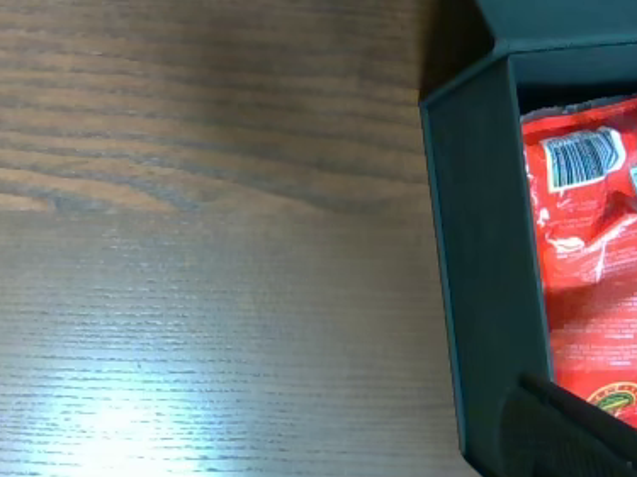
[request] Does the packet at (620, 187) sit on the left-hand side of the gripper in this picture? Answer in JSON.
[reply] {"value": false}
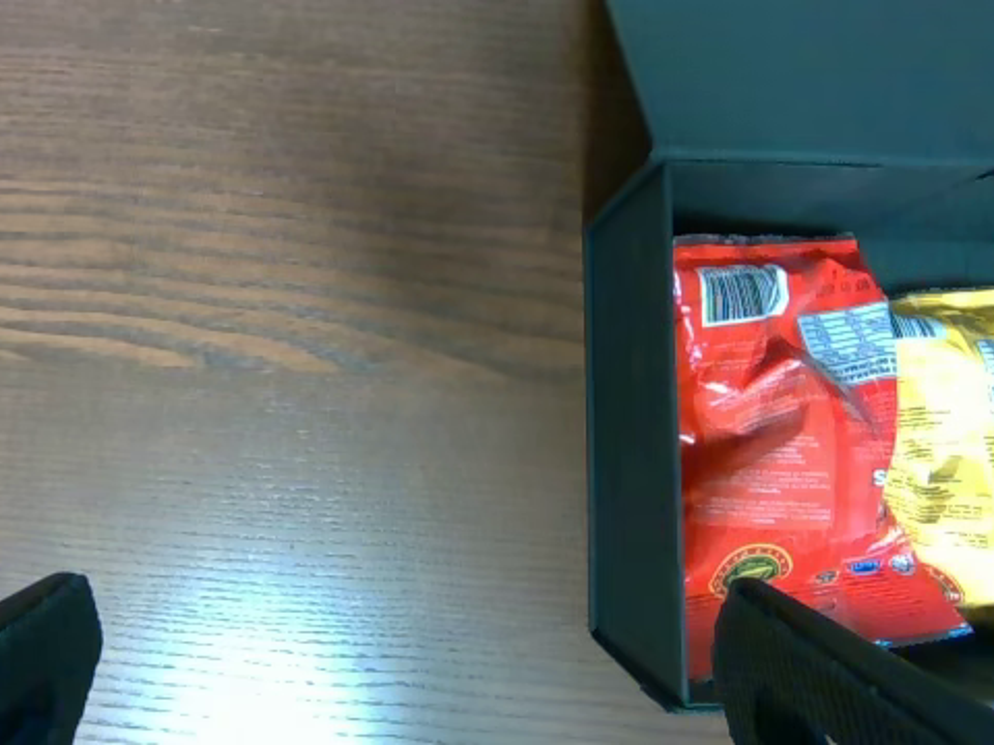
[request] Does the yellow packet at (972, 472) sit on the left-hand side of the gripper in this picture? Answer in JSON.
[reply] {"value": false}
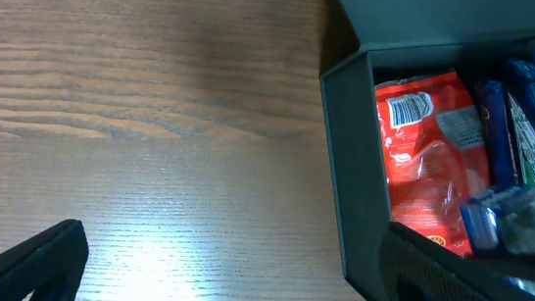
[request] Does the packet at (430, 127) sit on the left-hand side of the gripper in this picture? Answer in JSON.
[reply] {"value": false}
